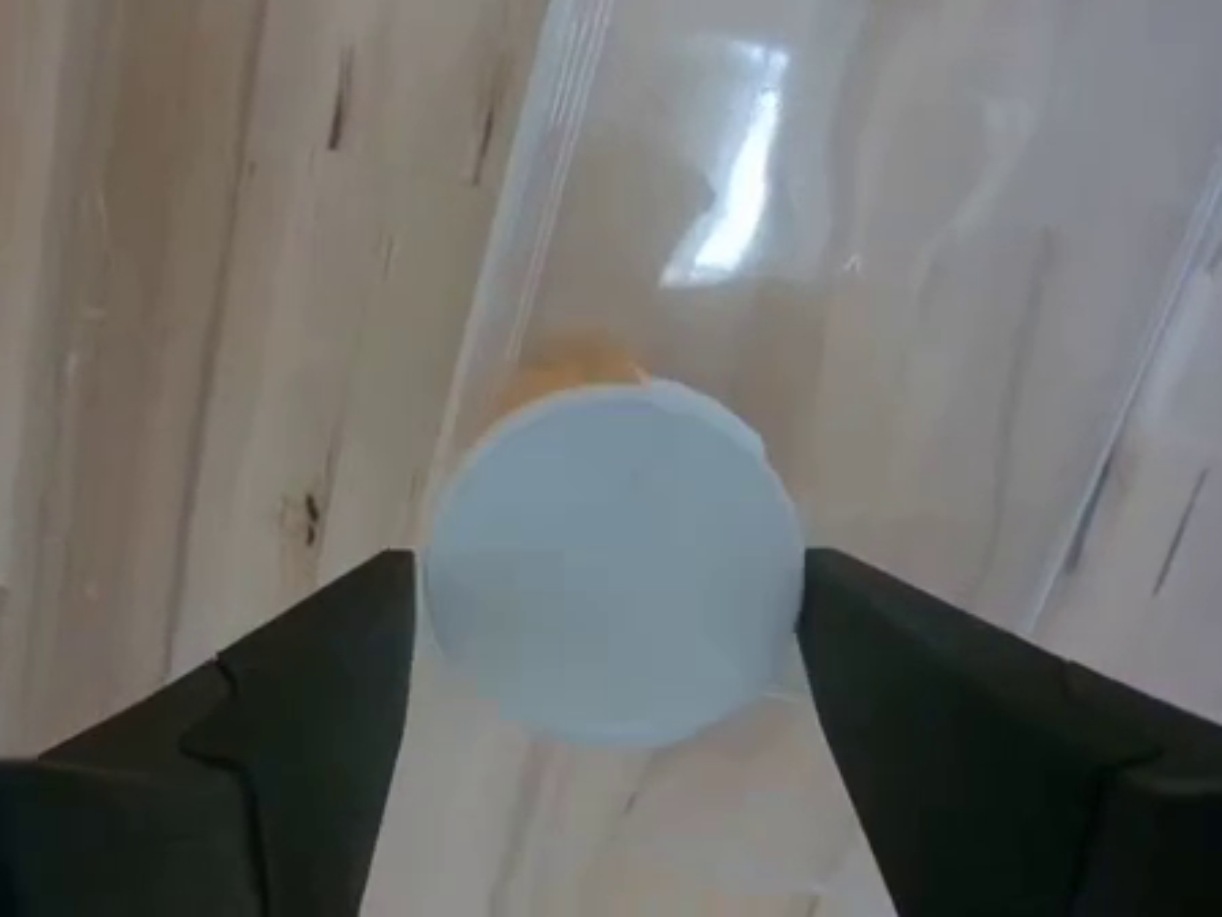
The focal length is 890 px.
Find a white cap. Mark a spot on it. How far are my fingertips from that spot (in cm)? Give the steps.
Where the fingertips would meet: at (611, 581), depth ≈ 10.9 cm
White cap: at (615, 549), depth ≈ 10.2 cm
Forward = object depth - fingertip depth = 10.2 - 10.9 = -0.7 cm
Right of the fingertips ≈ 0.0 cm
Down from the fingertips ≈ -0.5 cm
Distance = √(forward² + right² + down²) = √((-0.7)² + 0.0² + (-0.5)²) = 0.9 cm
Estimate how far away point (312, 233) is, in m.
0.16
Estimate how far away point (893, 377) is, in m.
0.17
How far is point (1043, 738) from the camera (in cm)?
6.2
